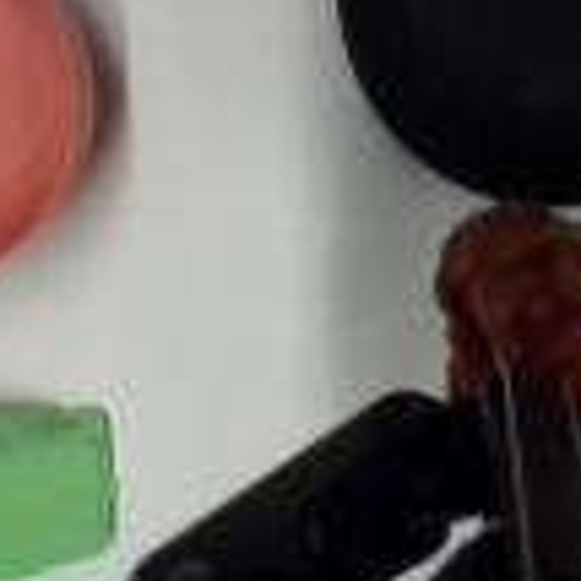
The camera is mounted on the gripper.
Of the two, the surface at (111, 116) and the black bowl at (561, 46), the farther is the surface at (111, 116).
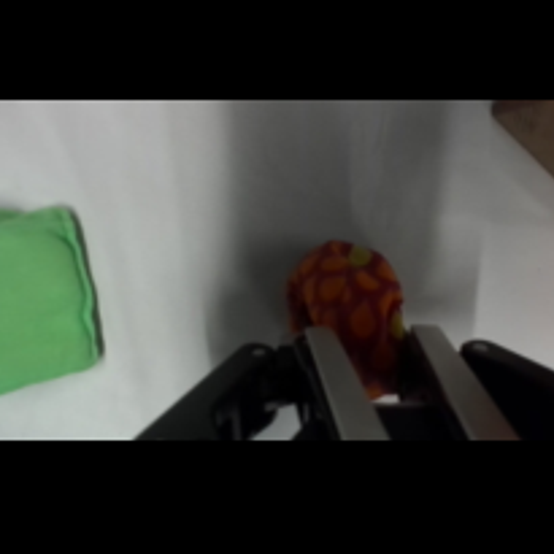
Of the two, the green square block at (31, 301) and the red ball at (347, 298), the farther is the green square block.
